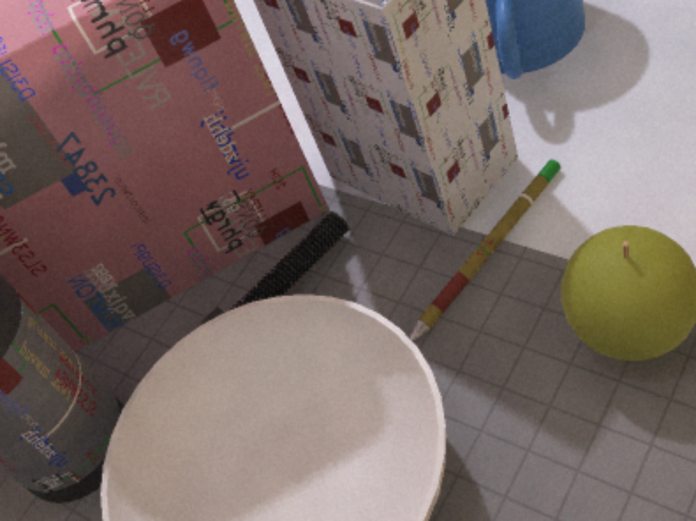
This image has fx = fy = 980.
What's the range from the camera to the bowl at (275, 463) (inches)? The range from the camera to the bowl at (275, 463) is 19.4 inches.
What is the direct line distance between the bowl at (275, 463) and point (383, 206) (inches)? Straight-line distance, the bowl at (275, 463) to point (383, 206): 6.6 inches.
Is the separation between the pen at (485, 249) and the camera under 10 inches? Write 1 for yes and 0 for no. 0
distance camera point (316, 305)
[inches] Measured from the camera, point (316, 305) is 19.5 inches away.
